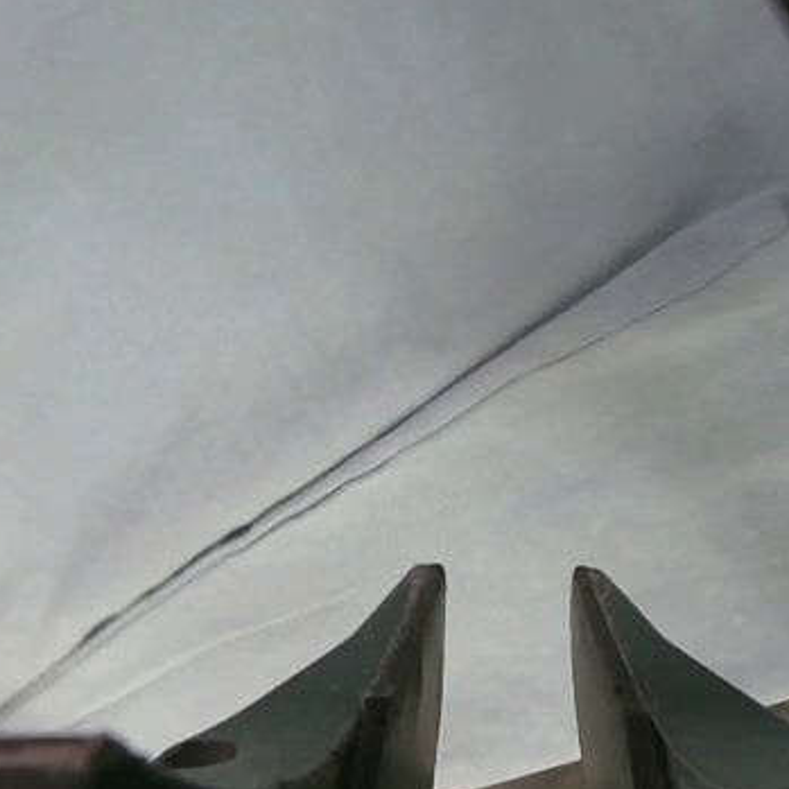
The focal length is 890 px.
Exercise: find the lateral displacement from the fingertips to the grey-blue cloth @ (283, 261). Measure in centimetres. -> Roughly 5.1 centimeters to the left for the grey-blue cloth.
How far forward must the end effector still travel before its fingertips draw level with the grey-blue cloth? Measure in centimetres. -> 8.7 centimeters from the fingertips.
